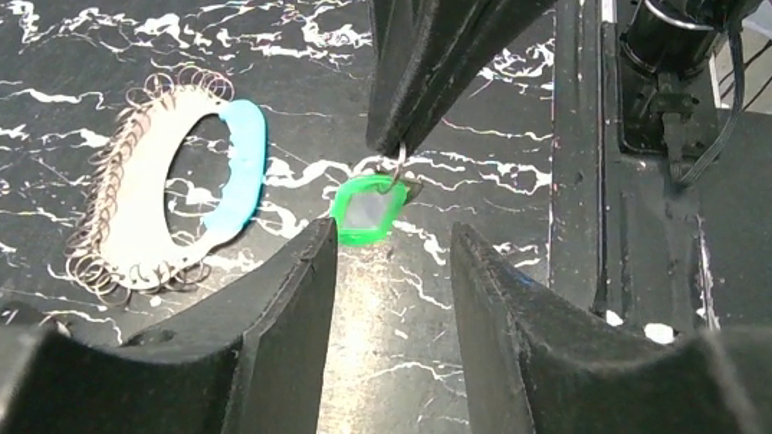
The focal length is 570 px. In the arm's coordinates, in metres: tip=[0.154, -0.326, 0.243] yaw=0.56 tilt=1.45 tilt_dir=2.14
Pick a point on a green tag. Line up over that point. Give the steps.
Green tag: pixel (367, 207)
Where the gripper would land: (417, 399)
Gap right in the image ≈ -0.009 m
Gap up in the image ≈ 0.018 m
Image right, in the arm's axes = (cos(yaw), sin(yaw)) = (cos(0.56), sin(0.56)) = (0.847, 0.531)
Image up, in the arm's axes = (-sin(yaw), cos(yaw)) = (-0.531, 0.847)
Move = gap right * image right + gap up * image up = -0.009 * (0.847, 0.531) + 0.018 * (-0.531, 0.847) = (-0.017, 0.010) m
Target = tip + move = (0.154, -0.326) + (-0.017, 0.010) = (0.137, -0.316) m
Distance to move = sqrt((-0.017)^2 + 0.010^2) = 0.01972 m
Lined up to begin with (within 0.02 m)? 0.01972 < 0.02, so yes
